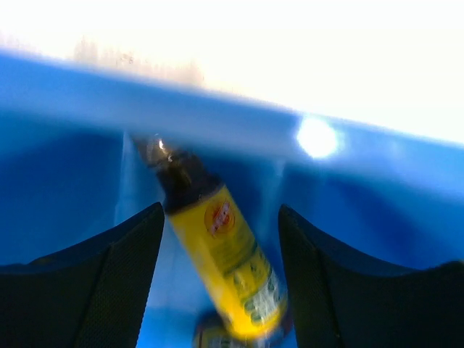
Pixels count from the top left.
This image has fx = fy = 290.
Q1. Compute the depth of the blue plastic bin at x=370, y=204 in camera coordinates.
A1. It's roughly 12 cm from the lens.

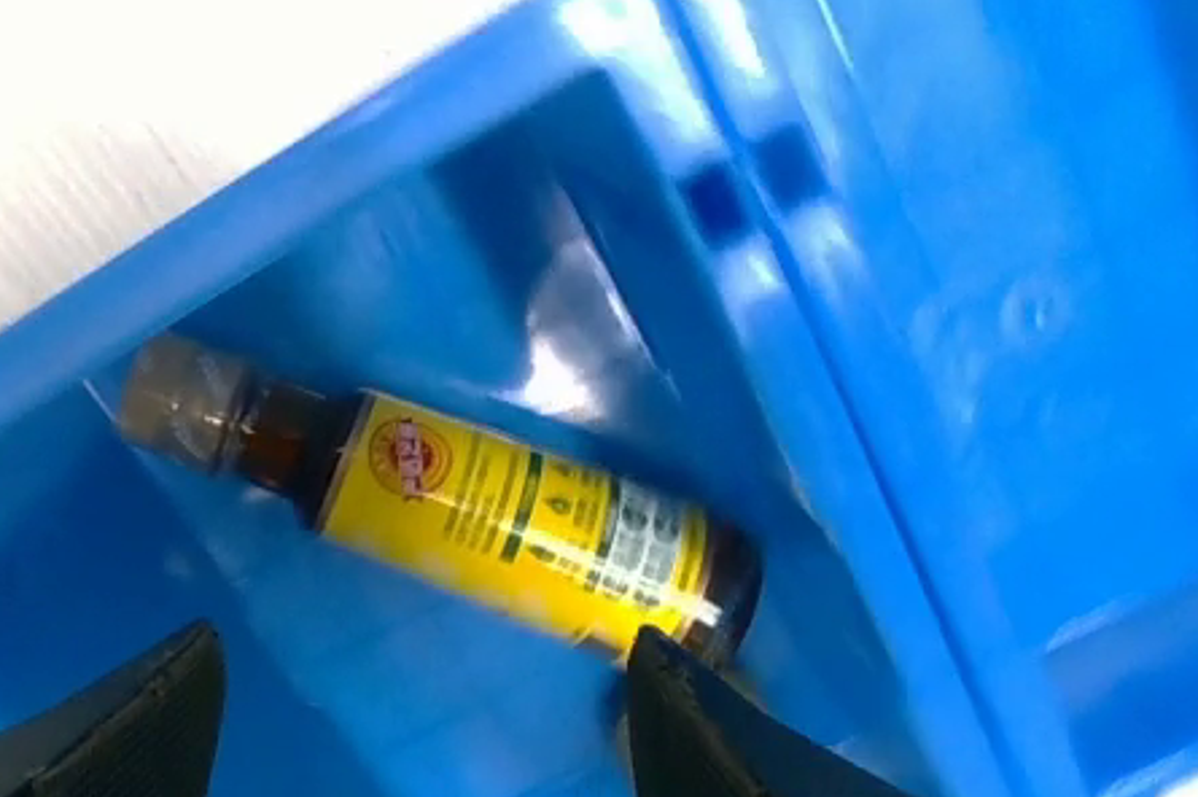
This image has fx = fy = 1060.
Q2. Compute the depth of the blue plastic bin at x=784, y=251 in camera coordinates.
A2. It's roughly 15 cm from the lens.

